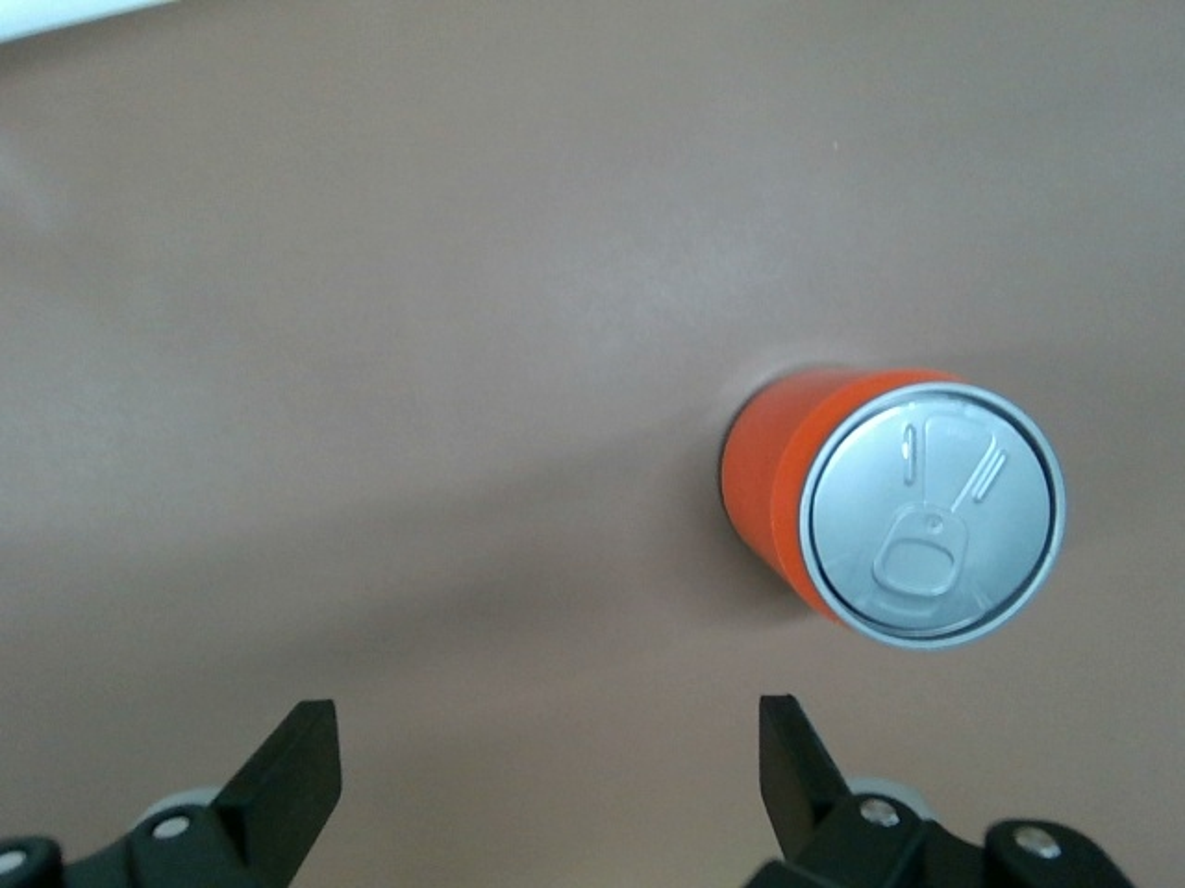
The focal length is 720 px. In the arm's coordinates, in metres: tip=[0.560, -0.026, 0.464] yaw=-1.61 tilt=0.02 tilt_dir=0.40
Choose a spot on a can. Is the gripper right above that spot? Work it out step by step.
Can: at (898, 494)
Going straight down, the gripper lands at: (584, 463)
Offset right in the picture ≈ 0.195 m
Offset up in the picture ≈ 0.003 m
Picture right, in the arm's axes = (cos(yaw), sin(yaw)) = (cos(-1.61), sin(-1.61)) = (-0.039, -0.999)
Picture up, in the arm's axes = (-sin(yaw), cos(yaw)) = (0.999, -0.039)
Move = offset right × picture right + offset up × picture up = 0.195 × (-0.039, -0.999) + 0.003 × (0.999, -0.039) = (-0.005, -0.195) m
New position = tip + move = (0.560, -0.026) + (-0.005, -0.195) = (0.555, -0.221) m
Distance to move = √((-0.005)² + (-0.195)²) = 0.195 m
Lined up (within 0.02 m)? 0.195 ≥ 0.02, so no
